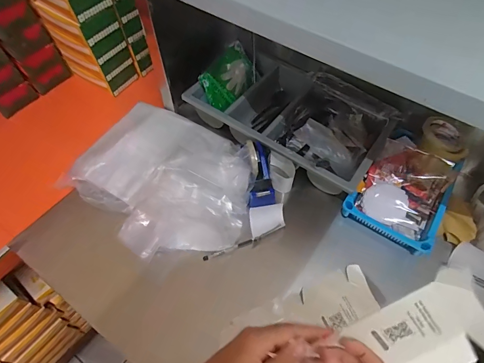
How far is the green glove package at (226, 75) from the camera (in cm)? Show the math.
Opposite edges: (206, 98), (248, 58)
Physical size ≈ 16.1 cm
Apparent size = √((248 - 206)² + (98 - 58)²) = 58 px
Focal length ≈ 320 px
Depth = focal length · physical size / apparent size = 320 · 16.1 / 58 = 88.8 cm
